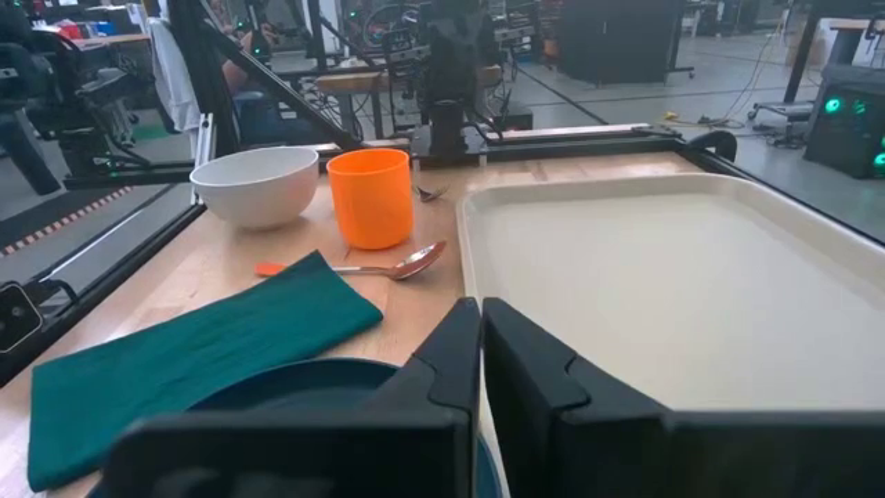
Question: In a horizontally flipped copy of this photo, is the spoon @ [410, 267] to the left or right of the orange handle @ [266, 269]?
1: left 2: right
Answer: 1

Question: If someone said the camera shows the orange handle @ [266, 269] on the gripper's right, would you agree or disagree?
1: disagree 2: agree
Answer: 1

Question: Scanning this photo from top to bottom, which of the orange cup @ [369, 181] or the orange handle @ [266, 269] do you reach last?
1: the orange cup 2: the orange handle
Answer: 2

